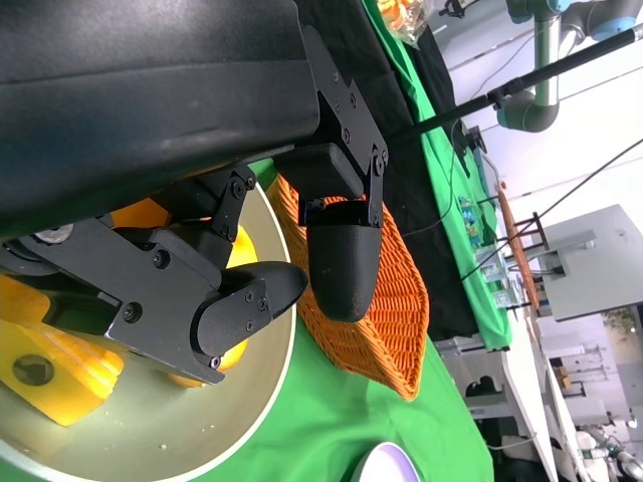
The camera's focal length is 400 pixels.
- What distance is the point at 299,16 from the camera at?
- Estimated at 77.4cm.
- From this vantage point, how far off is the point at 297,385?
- Roughly 39.7cm from the viewpoint.
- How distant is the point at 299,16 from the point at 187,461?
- Looks like 80.4cm.
